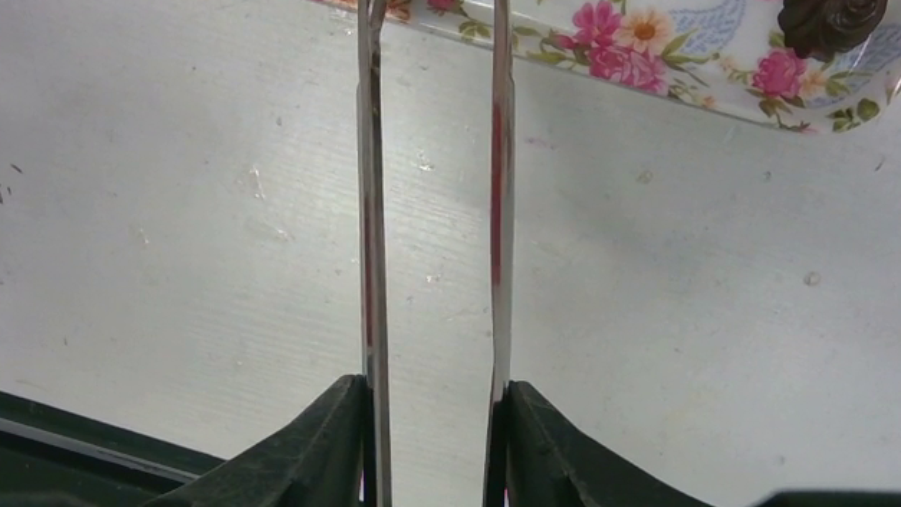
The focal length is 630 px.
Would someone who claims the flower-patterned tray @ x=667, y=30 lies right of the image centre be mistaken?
no

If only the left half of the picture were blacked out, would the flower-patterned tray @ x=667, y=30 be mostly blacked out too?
no

